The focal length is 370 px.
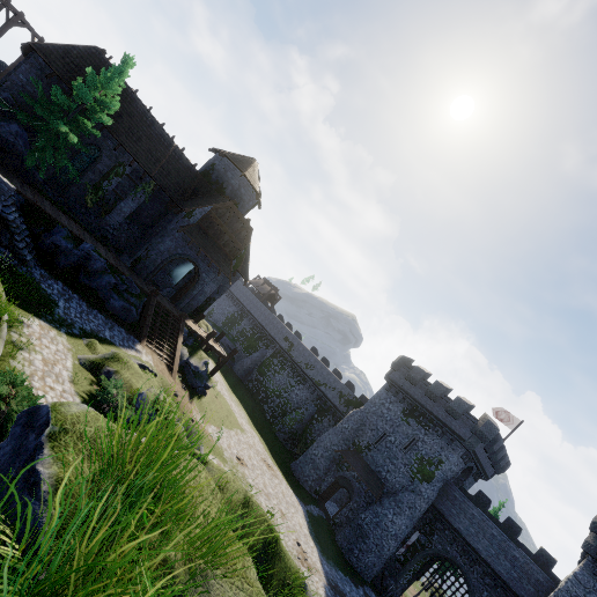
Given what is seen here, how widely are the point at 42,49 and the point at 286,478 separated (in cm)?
3629

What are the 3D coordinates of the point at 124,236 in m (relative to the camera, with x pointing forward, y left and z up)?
(28.21, 13.47, 4.72)

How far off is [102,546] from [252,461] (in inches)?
1166

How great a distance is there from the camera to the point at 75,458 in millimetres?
2579

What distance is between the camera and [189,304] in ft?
99.8

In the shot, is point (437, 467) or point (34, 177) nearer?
point (34, 177)

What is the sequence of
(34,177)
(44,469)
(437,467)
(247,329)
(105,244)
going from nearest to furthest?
(44,469) → (34,177) → (105,244) → (437,467) → (247,329)

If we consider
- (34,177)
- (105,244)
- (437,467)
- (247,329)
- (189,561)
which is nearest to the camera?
(189,561)

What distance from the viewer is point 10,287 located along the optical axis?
15.0 m

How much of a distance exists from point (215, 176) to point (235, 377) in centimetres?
2937

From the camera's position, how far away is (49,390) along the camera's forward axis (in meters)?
11.0

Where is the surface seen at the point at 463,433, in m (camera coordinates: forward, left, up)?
(32.99, -14.54, -12.01)

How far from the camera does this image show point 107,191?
26.3 metres

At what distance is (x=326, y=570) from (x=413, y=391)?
1852 cm

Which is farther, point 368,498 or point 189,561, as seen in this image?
point 368,498

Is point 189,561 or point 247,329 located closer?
point 189,561

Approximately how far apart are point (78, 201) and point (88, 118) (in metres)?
5.50

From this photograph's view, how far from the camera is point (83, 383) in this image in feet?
43.2

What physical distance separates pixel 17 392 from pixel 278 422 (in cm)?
3895

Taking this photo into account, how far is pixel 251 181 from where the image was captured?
32.3 meters

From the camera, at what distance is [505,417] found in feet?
134

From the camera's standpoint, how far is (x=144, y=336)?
23.1 meters

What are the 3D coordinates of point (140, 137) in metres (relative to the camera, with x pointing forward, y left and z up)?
(26.62, 11.39, 11.54)
